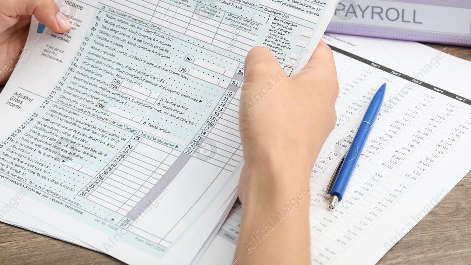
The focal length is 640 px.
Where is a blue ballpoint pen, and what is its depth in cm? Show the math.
Position in the image: (354, 151)
Edges: (329, 207), (385, 85)
Apparent size = √((385 − 329)² + (207 − 85)²) = 134 px
Physical size ≈ 11.8 cm
Depth = focal length × physical size / apparent size = 640 × 11.8 / 134 = 56.4 cm
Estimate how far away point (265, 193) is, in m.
0.50
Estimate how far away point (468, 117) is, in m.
0.60
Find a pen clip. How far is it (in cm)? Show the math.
Position in the image: (334, 177)
Edges: (325, 197), (344, 154)
Apparent size = √((344 − 325)² + (197 − 154)²) = 47 px
Physical size ≈ 4.1 cm
Depth = focal length × physical size / apparent size = 640 × 4.1 / 47 = 55.8 cm
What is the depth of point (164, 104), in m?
0.60
